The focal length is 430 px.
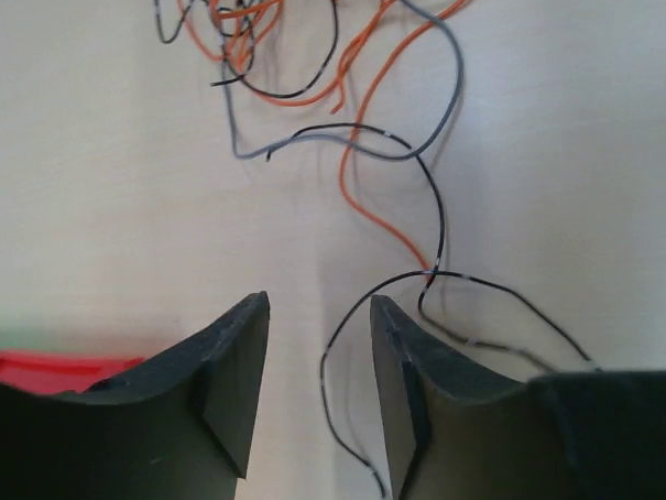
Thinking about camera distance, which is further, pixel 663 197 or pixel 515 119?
pixel 515 119

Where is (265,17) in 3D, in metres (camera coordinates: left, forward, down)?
(0.032, 0.202, -0.109)

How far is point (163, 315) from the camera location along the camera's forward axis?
0.225m

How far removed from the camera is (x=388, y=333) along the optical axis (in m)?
0.105

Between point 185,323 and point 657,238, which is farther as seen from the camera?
point 185,323

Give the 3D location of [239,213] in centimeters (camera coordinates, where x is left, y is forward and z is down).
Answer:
(4.4, 20.5, -1.7)

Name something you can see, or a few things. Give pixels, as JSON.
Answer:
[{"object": "black strand", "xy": [441, 214]}]

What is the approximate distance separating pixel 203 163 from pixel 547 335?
0.172 m

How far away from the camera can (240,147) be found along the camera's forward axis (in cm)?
20.6

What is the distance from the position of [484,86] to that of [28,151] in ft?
0.948

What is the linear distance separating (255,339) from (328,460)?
10.4 cm

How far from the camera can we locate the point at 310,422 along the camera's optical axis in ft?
0.603

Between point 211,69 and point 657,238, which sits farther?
point 211,69

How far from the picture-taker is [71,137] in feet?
0.871

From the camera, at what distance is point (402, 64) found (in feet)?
0.563

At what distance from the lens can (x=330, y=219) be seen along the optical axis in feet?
0.601

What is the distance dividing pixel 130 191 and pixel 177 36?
3.40 inches

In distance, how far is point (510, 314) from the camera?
5.92 inches
